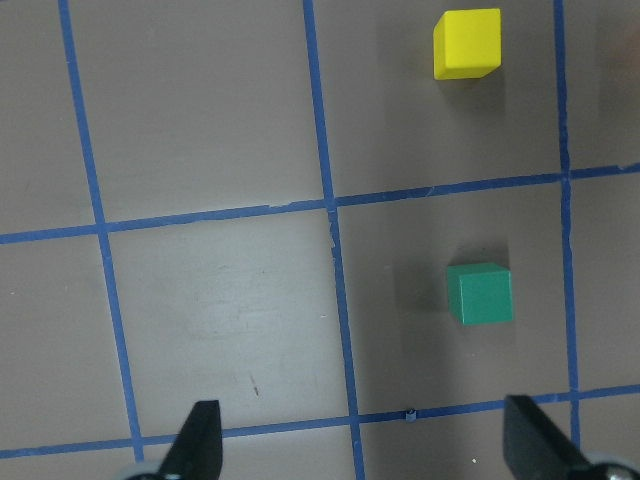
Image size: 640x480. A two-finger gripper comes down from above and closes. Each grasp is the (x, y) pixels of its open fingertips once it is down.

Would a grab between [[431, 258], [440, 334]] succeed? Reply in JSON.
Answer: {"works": false, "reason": "slips"}

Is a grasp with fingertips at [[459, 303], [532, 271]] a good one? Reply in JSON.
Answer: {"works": false, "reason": "finger_hits_object"}

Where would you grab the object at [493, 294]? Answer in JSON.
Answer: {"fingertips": [[436, 297], [515, 277]]}

